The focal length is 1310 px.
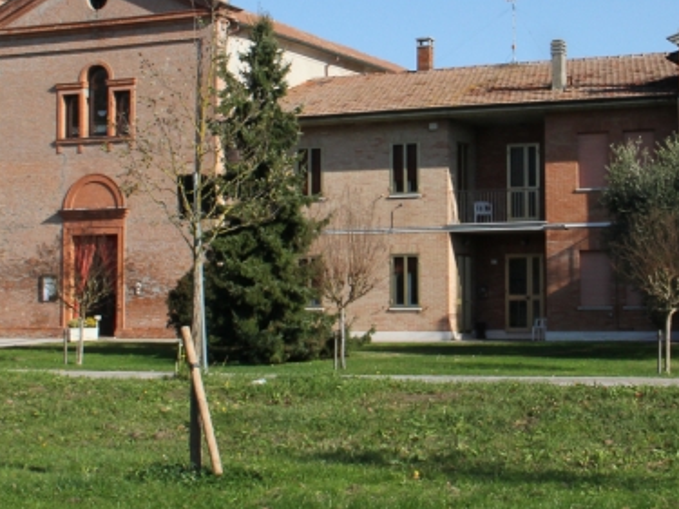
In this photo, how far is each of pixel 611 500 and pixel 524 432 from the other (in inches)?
178

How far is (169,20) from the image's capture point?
3990 centimetres

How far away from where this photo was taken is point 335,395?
18.7 meters

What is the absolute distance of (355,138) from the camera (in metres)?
39.4

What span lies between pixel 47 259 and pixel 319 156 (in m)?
9.17

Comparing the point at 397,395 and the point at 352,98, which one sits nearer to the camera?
the point at 397,395

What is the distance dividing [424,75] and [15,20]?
43.6 ft

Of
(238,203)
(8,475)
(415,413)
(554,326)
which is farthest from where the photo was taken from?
(554,326)

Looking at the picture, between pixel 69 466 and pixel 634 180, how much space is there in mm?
20368

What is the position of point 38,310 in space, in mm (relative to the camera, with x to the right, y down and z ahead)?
(-9302, 1708, 41634)

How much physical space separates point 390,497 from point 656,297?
56.3 feet

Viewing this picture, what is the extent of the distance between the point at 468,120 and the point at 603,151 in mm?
4572

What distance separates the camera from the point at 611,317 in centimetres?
3633

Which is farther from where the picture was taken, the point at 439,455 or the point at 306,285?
the point at 306,285

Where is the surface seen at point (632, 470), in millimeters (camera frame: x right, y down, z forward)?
(2702, 1982, 12052)

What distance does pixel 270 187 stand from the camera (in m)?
28.8

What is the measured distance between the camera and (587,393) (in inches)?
685

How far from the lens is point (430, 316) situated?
38.5m

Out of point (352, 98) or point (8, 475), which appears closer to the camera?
point (8, 475)

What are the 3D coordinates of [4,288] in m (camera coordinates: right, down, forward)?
(-10.54, 1.05, 42.33)

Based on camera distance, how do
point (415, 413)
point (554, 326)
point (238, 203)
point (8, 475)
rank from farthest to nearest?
point (554, 326) > point (238, 203) > point (415, 413) > point (8, 475)

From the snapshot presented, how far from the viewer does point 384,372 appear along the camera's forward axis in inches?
958

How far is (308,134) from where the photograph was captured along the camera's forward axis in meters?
40.0
